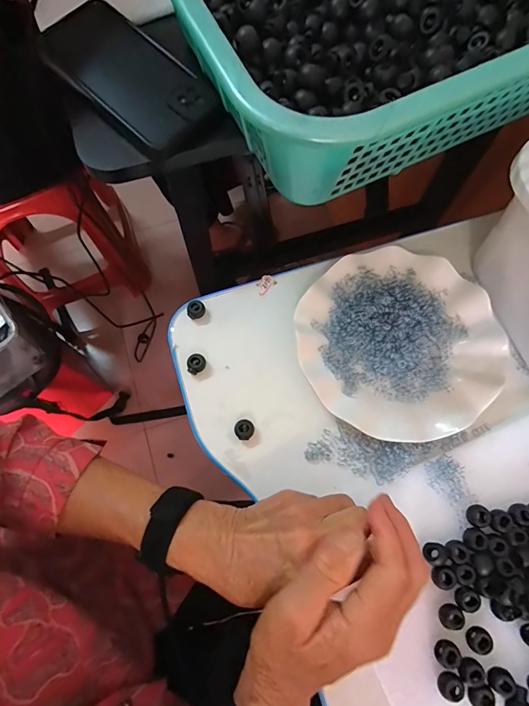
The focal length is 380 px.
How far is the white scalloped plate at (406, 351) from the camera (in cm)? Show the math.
Edges: (295, 341), (509, 341)
Real size ≈ 20.1 cm
Size in pixels = 509 − 295 = 214 px
Depth = focal length × real size / size in pixels = 380 × 20.1 / 214 = 35.7 cm
